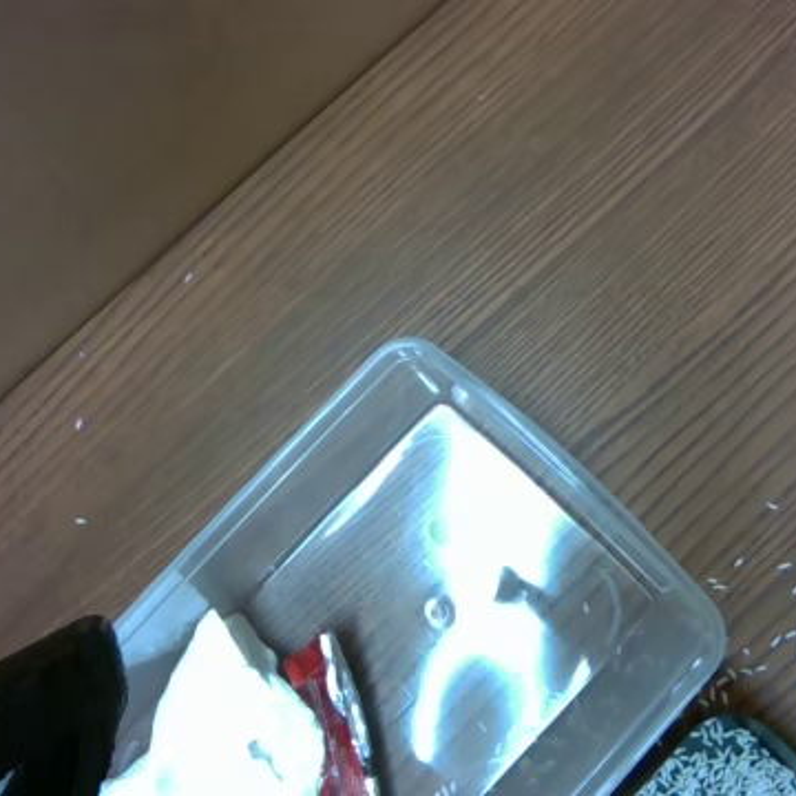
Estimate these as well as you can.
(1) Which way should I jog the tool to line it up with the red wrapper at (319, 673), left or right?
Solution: Left for the red wrapper at (319, 673).
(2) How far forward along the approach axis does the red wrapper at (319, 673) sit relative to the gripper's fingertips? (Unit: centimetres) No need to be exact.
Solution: Something like 19 cm.
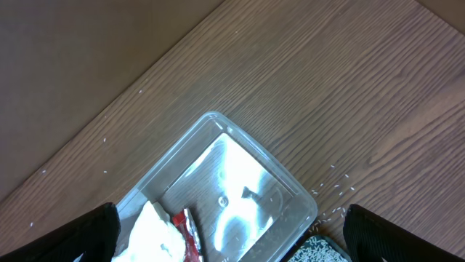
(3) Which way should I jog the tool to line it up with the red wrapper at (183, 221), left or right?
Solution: Left for the red wrapper at (183, 221).
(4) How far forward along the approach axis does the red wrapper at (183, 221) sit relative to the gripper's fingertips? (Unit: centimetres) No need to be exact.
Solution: Something like 19 cm.
